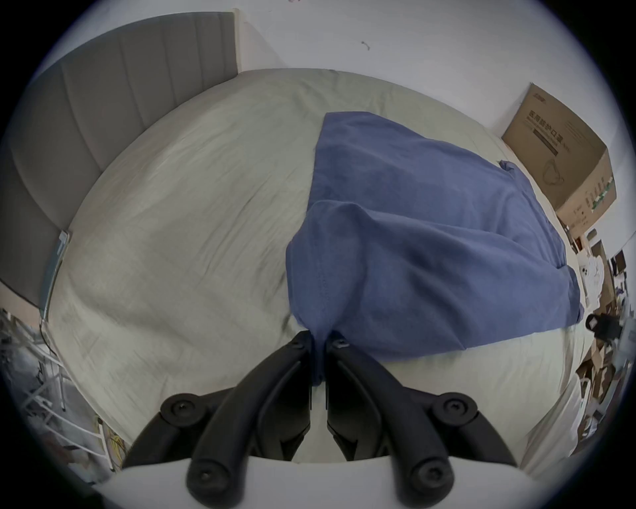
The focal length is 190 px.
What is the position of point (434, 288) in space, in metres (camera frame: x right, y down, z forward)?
(0.096, 0.027, 0.135)

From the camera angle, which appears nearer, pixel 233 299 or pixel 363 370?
pixel 363 370

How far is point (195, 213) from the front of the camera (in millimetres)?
152

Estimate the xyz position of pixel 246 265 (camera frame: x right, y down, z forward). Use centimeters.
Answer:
(-5.3, 0.8, 13.4)

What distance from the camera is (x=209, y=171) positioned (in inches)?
7.14

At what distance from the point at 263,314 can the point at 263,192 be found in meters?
0.113

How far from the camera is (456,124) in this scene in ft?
1.304

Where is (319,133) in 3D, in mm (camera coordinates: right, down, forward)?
(2, -172, 230)

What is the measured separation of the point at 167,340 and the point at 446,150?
438 mm

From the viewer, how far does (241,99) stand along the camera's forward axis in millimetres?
303

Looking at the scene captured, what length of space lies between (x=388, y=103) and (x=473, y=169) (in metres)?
0.282

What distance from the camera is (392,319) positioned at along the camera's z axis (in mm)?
128

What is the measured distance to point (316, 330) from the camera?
0.106 meters

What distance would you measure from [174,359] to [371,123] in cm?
37.7

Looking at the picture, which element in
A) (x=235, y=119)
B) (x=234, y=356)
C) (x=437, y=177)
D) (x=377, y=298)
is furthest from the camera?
(x=235, y=119)

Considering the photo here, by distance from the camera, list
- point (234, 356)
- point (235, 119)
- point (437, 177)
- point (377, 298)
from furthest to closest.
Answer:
point (235, 119) → point (437, 177) → point (377, 298) → point (234, 356)

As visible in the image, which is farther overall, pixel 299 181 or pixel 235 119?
pixel 235 119

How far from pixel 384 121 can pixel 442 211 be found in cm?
19.4

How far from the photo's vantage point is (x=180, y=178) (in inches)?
6.87

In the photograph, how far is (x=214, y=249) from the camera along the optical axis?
0.452ft

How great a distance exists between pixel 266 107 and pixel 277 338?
375 millimetres

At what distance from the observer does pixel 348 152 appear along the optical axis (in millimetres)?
203

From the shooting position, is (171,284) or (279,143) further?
(279,143)
